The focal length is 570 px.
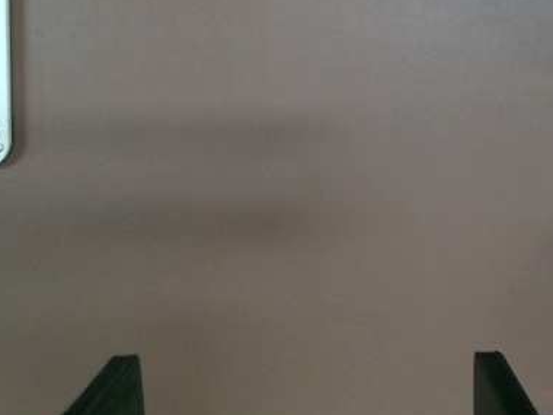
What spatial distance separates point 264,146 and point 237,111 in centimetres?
4.4

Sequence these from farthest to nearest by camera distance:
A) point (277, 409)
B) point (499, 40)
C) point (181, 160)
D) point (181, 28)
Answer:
point (277, 409), point (181, 160), point (181, 28), point (499, 40)

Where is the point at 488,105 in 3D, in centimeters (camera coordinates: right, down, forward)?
(21.1, -10.1, 53.7)

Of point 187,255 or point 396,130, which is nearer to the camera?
point 396,130

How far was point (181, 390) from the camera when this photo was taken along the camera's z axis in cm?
66.9

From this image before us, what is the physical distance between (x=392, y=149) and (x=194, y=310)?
27.8 centimetres

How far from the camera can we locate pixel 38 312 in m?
0.666

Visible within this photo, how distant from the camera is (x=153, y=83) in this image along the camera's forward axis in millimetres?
580

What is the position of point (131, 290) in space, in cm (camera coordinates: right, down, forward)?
(-15.5, 8.9, 64.5)

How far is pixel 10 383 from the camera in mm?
695

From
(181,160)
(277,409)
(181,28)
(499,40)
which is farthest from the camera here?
(277,409)

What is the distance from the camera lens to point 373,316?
2.014 feet

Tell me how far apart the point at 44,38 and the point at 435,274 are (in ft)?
1.538

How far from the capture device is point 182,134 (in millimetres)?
590

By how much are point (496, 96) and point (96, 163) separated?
1.368 feet

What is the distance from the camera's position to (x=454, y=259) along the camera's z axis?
1.918ft

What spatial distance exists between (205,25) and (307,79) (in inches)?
4.48

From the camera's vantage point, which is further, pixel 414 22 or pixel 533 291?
pixel 533 291

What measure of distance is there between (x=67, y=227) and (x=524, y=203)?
48.3 centimetres

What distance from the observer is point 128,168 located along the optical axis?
0.608 meters

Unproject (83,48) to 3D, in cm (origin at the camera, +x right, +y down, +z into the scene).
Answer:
(-19.3, -16.0, 58.0)

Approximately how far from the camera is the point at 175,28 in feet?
1.842
